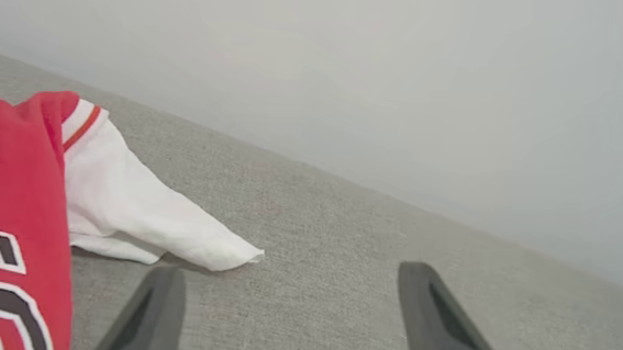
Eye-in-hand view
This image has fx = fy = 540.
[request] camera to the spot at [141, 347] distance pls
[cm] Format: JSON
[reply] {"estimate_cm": 8.1}
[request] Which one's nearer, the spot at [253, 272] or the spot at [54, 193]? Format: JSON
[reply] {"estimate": "spot at [54, 193]"}
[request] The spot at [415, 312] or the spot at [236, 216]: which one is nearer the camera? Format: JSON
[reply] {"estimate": "spot at [415, 312]"}
